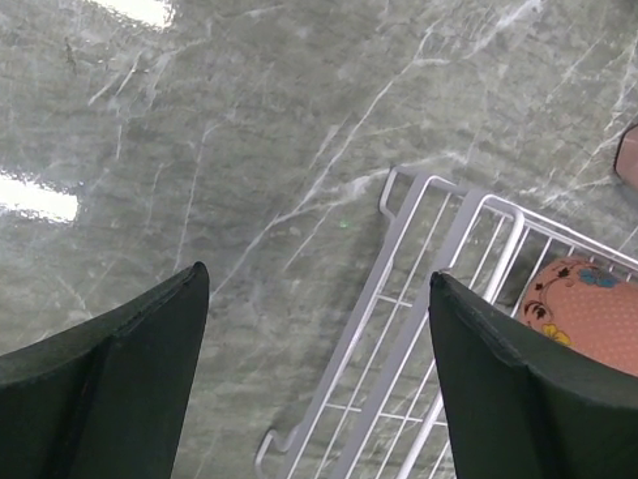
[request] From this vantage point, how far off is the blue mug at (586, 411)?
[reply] not in view
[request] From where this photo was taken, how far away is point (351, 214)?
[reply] about 36.8 cm
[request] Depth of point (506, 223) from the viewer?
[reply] about 42.3 cm
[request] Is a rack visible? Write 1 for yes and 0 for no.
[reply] 1
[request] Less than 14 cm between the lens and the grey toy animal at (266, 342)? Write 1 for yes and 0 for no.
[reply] no grey toy animal in this image
